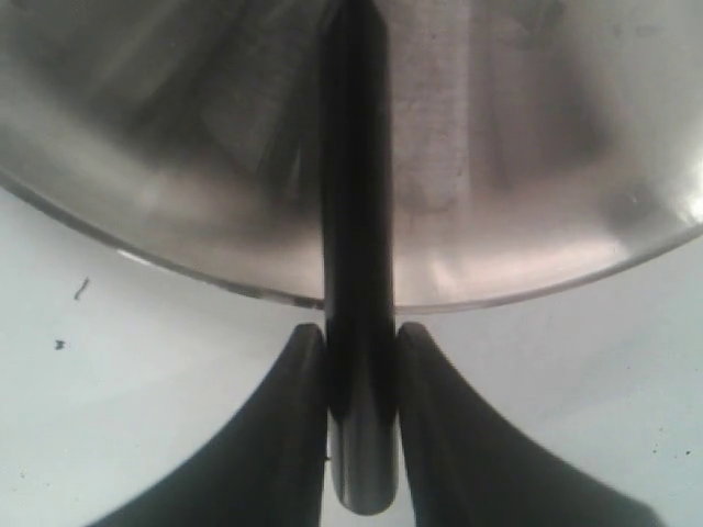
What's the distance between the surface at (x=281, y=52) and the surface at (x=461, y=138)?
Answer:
48 mm
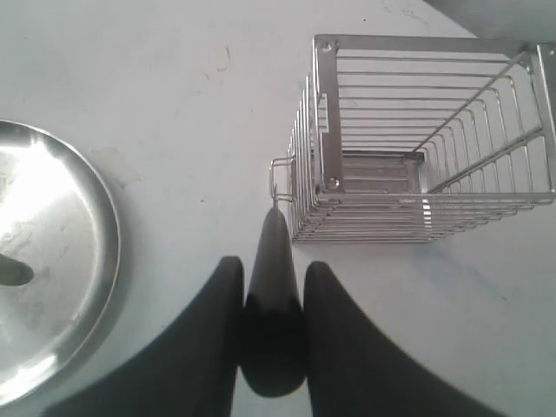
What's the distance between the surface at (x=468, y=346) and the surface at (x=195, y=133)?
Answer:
351 mm
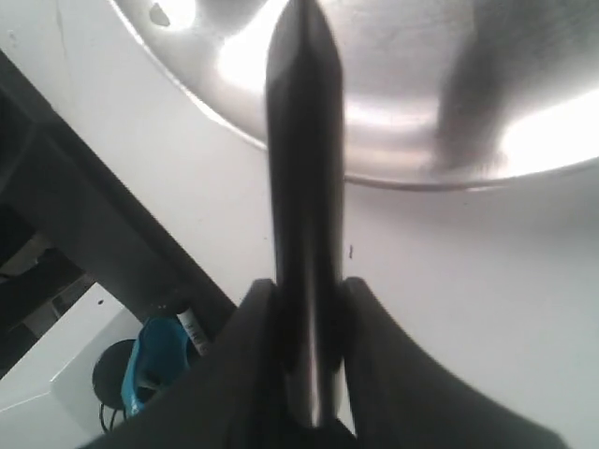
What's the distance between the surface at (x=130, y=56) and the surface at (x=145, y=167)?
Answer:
56 mm
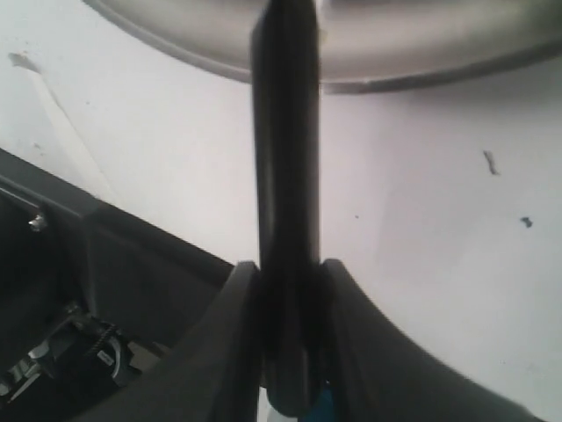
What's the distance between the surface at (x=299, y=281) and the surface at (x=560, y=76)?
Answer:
73 mm
